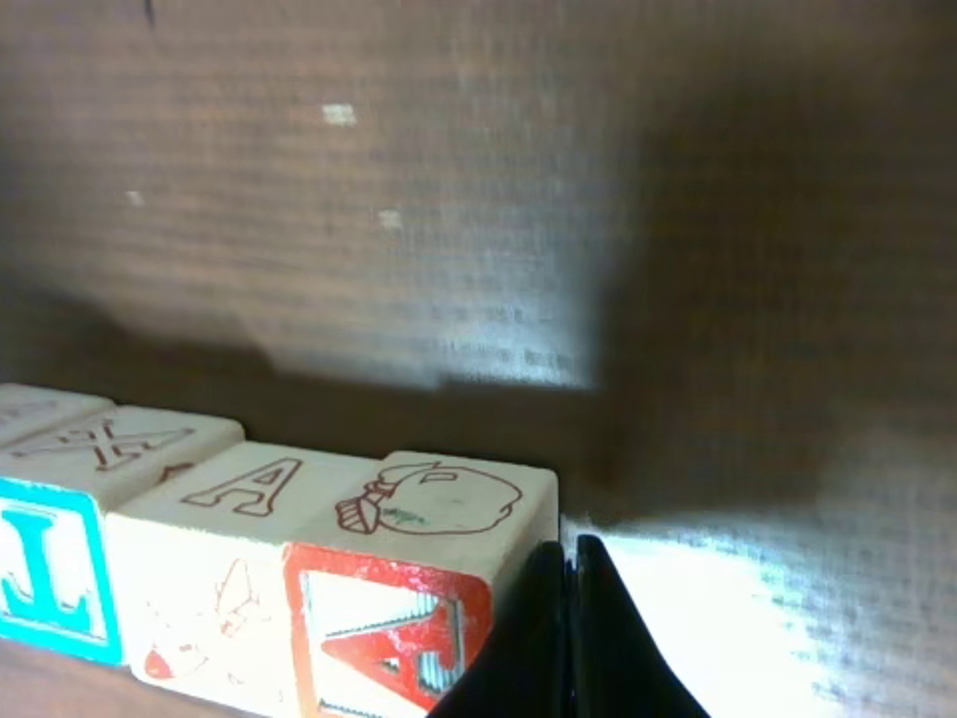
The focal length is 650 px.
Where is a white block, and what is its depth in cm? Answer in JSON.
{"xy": [403, 565], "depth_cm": 8.0}
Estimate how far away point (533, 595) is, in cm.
7.4
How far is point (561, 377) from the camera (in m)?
0.101
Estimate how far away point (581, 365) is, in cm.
9.9
